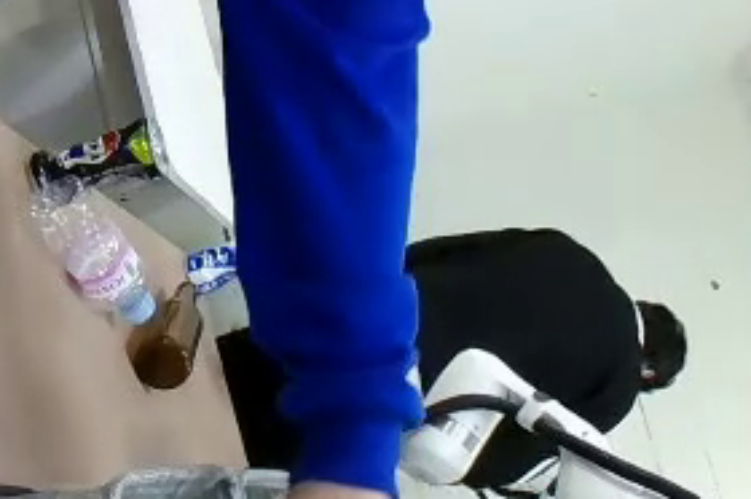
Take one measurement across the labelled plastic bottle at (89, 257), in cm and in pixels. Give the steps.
True size ≈ 5.6 cm
Edge pixels: (68, 272), (124, 235)
Size in the image = √((124 - 68)² + (272 - 235)²) = 67 px
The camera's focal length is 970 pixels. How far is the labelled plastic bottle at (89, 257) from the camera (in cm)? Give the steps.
Depth = focal length × true size / size in the image = 970 × 5.6 / 67 = 81.1 cm
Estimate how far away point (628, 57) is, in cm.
326.4
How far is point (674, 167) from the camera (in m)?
3.616
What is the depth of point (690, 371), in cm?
359.1
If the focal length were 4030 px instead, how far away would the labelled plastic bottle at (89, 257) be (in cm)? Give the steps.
Depth = focal length × true size / size in the image = 4030 × 5.6 / 67 = 336.8 cm
